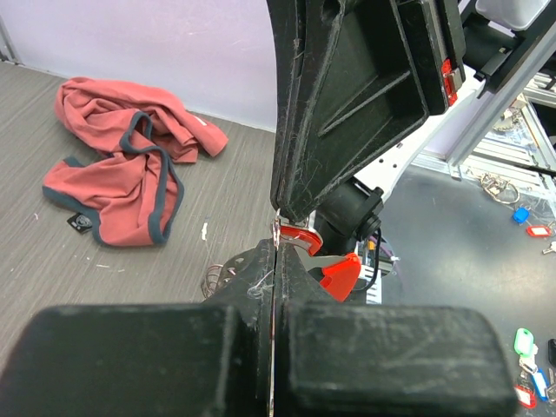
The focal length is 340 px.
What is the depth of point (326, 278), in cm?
18.3
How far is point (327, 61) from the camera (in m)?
0.13
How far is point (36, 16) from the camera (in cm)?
67.4
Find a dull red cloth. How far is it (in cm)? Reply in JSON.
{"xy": [130, 191], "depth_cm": 52.6}
